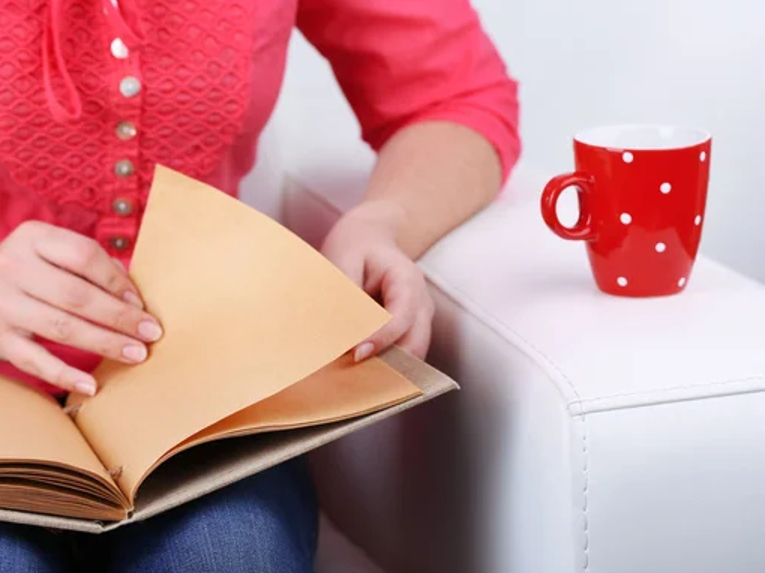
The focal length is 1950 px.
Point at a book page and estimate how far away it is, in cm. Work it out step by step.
Pixel: (216, 324)
Edge pixels: (102, 459), (291, 234)
Span in pixels = √((291 − 102)² + (459 − 234)²) = 294 px
Physical span ≈ 17.6 cm
Depth = focal length × physical span ÷ span in pixels = 1950 × 17.6 ÷ 294 = 116.7 cm
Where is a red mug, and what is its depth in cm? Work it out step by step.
Pixel: (636, 204)
Edge pixels: (632, 296), (639, 125)
Span in pixels = √((639 − 632)² + (296 − 125)²) = 171 px
Physical span ≈ 10.6 cm
Depth = focal length × physical span ÷ span in pixels = 1950 × 10.6 ÷ 171 = 120.9 cm
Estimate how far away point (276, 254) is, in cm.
118.0
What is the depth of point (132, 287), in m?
1.205
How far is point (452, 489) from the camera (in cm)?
125.6
